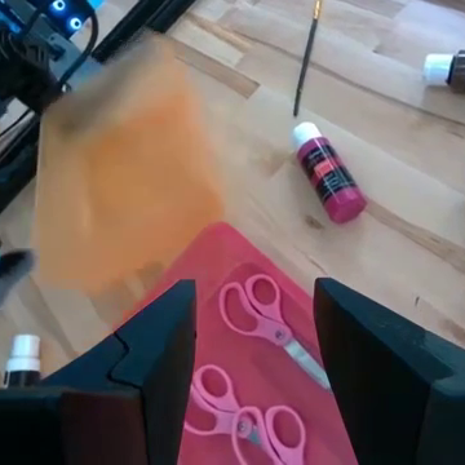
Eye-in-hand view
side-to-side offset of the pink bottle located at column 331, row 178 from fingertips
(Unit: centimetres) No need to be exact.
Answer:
right: 8
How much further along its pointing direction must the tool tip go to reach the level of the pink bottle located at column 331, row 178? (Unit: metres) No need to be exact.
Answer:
0.25
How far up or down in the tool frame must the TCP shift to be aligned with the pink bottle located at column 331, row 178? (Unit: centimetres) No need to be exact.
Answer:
down: 3
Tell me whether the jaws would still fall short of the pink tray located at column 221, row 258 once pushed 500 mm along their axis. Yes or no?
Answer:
no
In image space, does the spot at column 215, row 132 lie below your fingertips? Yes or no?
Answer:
no
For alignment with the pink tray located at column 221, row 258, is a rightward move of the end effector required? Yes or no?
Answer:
no
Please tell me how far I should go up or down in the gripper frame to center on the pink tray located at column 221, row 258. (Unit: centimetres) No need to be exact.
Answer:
down: 10
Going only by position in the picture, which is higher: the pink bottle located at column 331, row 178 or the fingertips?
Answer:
the pink bottle located at column 331, row 178
